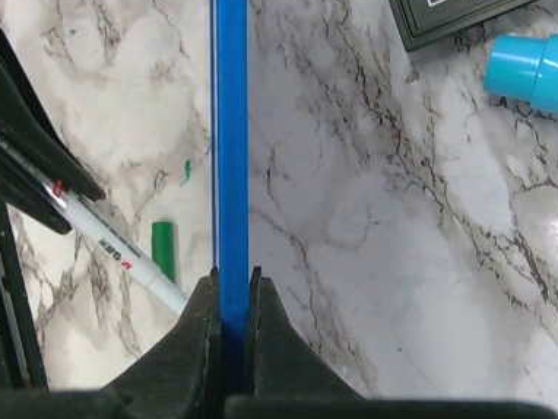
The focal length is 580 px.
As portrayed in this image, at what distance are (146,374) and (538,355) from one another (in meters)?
0.230

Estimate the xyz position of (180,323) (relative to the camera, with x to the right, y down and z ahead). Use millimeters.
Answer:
(-19, 22, 109)

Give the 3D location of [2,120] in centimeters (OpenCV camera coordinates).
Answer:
(-8.5, -2.7, 17.4)

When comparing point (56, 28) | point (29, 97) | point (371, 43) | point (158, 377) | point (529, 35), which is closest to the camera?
point (158, 377)

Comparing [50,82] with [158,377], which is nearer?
[158,377]

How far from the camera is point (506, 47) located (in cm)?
23.9

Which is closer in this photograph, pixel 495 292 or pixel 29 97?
pixel 29 97

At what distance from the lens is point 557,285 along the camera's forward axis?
0.850ft

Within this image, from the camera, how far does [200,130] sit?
32.2 cm

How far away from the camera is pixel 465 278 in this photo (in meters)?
0.274

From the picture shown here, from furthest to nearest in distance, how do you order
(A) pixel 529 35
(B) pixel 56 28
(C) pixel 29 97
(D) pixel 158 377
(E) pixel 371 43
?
(B) pixel 56 28 > (E) pixel 371 43 > (A) pixel 529 35 > (C) pixel 29 97 > (D) pixel 158 377

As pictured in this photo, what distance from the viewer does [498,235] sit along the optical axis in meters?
0.267

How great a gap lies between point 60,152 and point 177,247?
147 millimetres

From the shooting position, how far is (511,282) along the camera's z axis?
10.47 inches

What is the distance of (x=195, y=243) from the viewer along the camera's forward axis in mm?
328

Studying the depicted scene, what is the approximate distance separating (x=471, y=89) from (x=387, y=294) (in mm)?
106

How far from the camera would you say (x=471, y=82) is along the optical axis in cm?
26.8

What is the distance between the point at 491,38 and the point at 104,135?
22.2 centimetres

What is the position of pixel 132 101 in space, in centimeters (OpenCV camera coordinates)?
(-8.7, -6.4, 33.8)

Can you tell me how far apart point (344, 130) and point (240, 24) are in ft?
0.624

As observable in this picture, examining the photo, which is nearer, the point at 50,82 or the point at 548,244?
the point at 548,244

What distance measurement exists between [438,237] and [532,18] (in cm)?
10.7

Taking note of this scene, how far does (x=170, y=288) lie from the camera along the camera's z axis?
21.3cm
